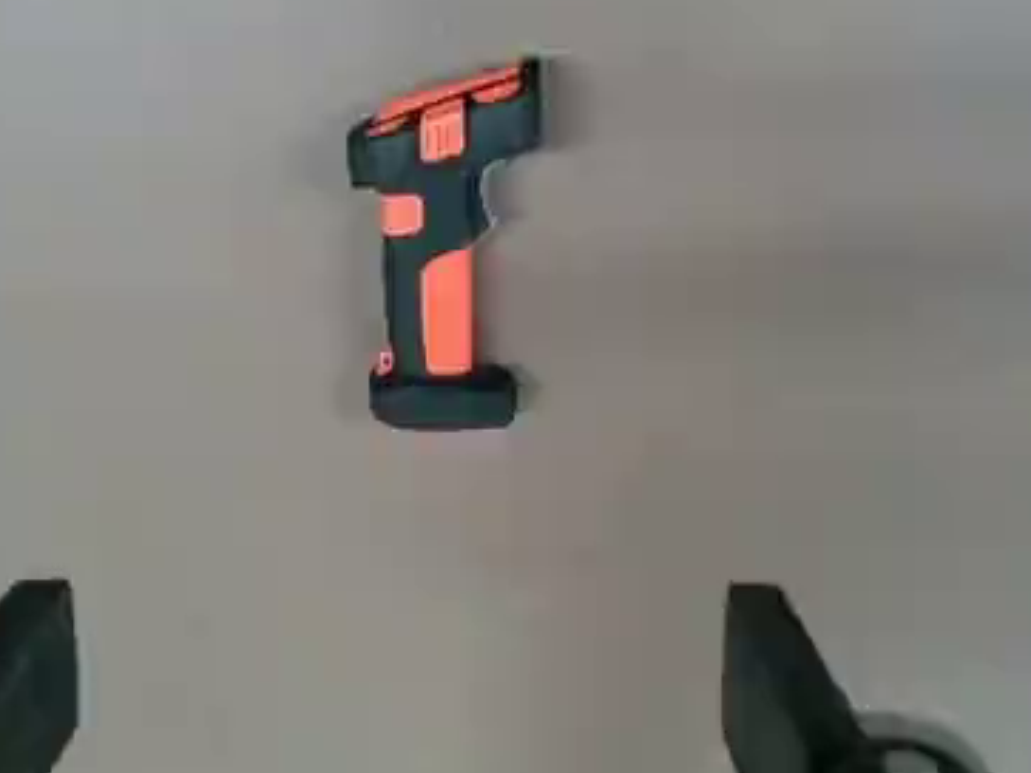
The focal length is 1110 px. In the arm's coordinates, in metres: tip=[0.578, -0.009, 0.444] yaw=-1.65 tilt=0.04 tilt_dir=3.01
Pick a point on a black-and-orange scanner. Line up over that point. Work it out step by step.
Black-and-orange scanner: pixel (447, 240)
Spot straight below the gripper: (463, 211)
Error right in the image ≈ -0.008 m
Error up in the image ≈ -0.015 m
Image right, in the arm's axes = (cos(yaw), sin(yaw)) = (cos(-1.65), sin(-1.65)) = (-0.079, -0.997)
Image up, in the arm's axes = (-sin(yaw), cos(yaw)) = (0.997, -0.079)
Move = error right * image right + error up * image up = -0.008 * (-0.079, -0.997) + (-0.015) * (0.997, -0.079) = (-0.014, 0.009) m
Goal = tip + move = (0.578, -0.009) + (-0.014, 0.009) = (0.564, 0.000) m
Distance to move = sqrt((-0.014)^2 + 0.009^2) = 0.017 m
Lined up to begin with (within 0.02 m)? 0.017 < 0.02, so yes
